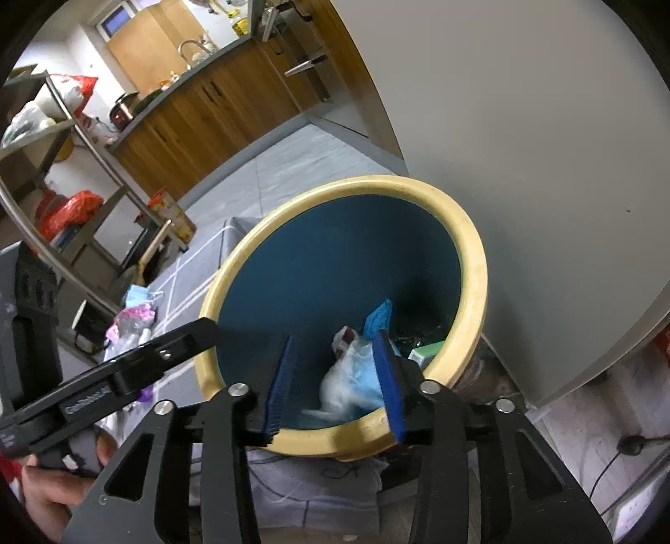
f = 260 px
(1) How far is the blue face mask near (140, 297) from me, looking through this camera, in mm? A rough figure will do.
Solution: 400
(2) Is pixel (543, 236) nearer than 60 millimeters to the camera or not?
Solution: no
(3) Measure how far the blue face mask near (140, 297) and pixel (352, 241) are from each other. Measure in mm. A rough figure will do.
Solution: 423
